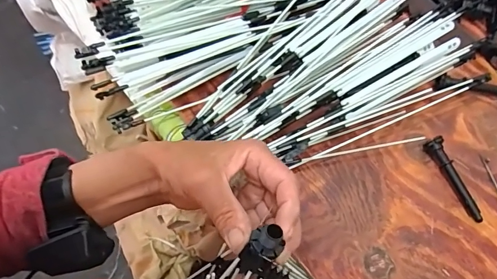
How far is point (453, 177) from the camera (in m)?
0.385
